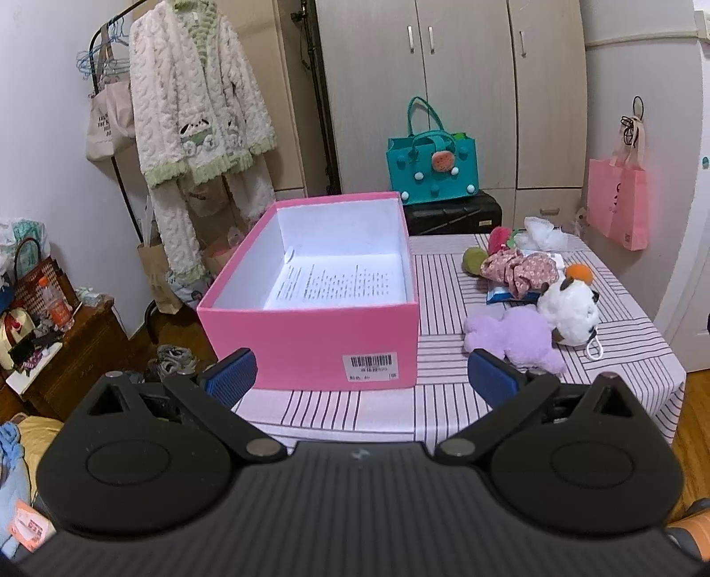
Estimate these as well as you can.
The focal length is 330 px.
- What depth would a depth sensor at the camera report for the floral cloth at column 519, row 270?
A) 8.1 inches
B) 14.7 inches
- B
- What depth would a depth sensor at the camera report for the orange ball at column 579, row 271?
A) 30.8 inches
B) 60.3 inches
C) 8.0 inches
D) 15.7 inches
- D
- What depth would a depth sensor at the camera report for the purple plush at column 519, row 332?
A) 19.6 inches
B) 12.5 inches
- B
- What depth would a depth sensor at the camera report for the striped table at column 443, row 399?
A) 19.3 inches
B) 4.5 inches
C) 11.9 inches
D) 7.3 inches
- C
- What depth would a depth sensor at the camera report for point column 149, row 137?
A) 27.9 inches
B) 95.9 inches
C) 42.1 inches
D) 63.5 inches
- A
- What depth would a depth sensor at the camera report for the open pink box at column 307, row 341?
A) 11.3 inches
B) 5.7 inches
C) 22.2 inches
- A
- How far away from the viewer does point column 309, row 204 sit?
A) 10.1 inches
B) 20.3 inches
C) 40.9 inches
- B
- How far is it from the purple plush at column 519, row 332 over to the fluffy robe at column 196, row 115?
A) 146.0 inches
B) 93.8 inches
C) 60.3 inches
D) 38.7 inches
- D
